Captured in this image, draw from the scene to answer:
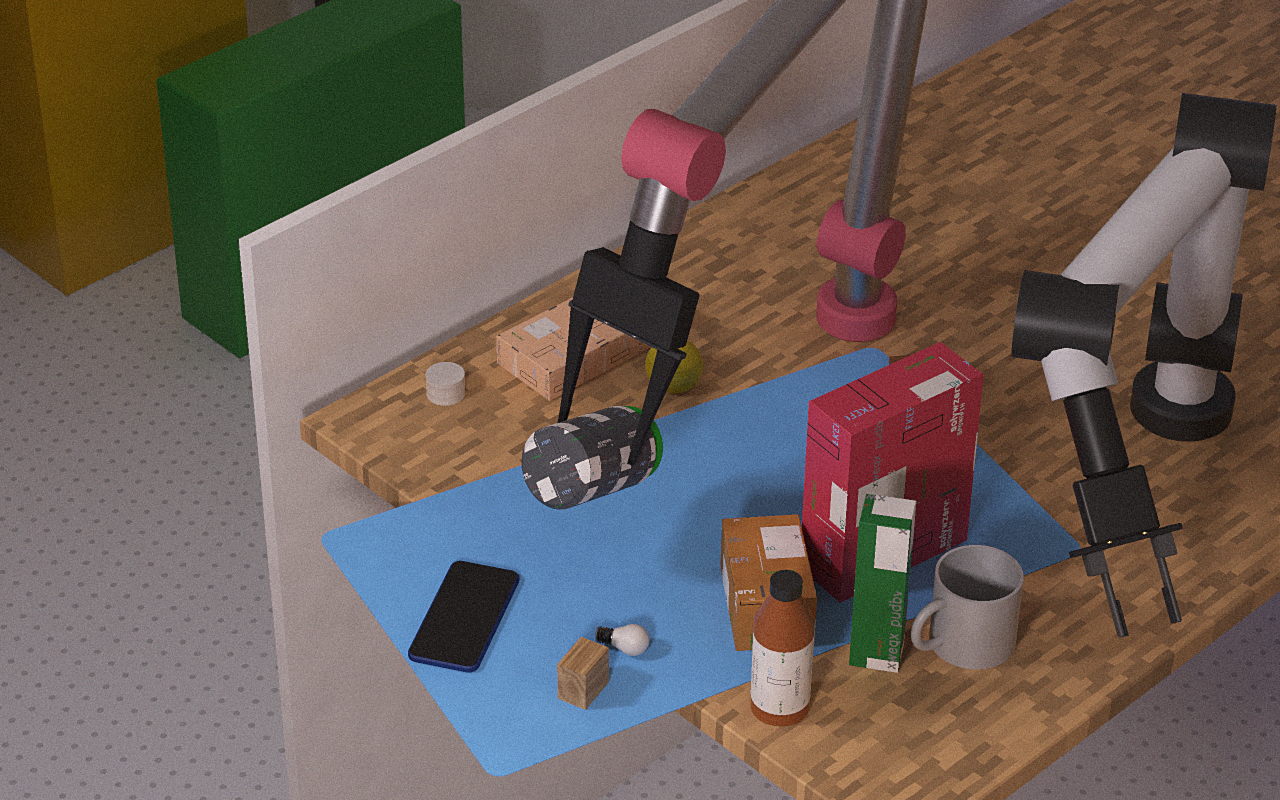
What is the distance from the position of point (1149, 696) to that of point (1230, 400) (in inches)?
44.91

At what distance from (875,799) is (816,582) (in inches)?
11.79

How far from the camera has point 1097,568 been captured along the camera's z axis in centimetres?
275.5

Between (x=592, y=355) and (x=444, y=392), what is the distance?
0.165 metres

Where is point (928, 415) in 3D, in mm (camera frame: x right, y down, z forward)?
(278, 15, 2859)

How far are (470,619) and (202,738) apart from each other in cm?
132.0

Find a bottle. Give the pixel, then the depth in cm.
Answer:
(782, 653), 274.0 cm

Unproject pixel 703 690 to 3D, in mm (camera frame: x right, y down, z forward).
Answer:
(61, 277, 2834)

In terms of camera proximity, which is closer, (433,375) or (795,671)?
(795,671)

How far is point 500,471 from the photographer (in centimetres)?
309.2

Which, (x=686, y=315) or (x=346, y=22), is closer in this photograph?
(x=686, y=315)

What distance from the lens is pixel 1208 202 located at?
2.806 m

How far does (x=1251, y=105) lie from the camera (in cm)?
281.3

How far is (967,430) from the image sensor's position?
2.910 meters

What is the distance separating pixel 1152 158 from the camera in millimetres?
3568

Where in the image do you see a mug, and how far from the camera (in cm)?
[973,608], 281.4 cm

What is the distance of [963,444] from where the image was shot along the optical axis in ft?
9.575

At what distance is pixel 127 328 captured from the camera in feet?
15.948
